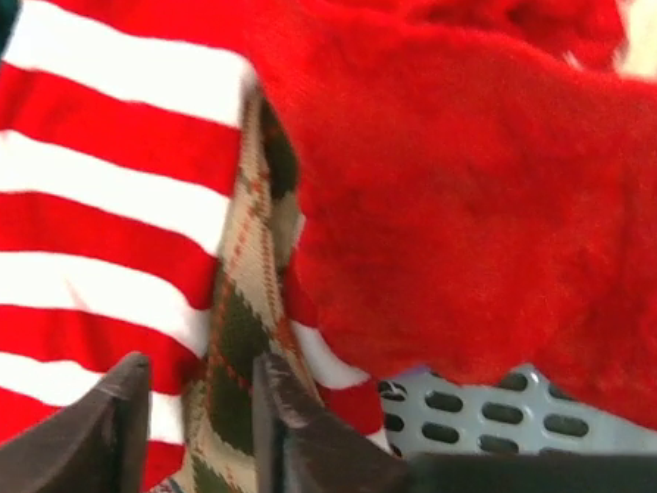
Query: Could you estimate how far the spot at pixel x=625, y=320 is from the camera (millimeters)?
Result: Its depth is about 124 mm.
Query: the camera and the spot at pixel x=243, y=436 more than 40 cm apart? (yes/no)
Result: no
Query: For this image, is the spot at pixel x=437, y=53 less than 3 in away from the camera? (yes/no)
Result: no
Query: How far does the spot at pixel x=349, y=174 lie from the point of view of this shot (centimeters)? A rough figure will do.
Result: It's roughly 11 cm from the lens.
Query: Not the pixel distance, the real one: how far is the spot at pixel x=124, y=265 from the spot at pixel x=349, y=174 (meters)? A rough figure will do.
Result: About 0.07 m, straight-line.
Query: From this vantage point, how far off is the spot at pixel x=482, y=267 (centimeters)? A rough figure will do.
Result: 12 cm, roughly.
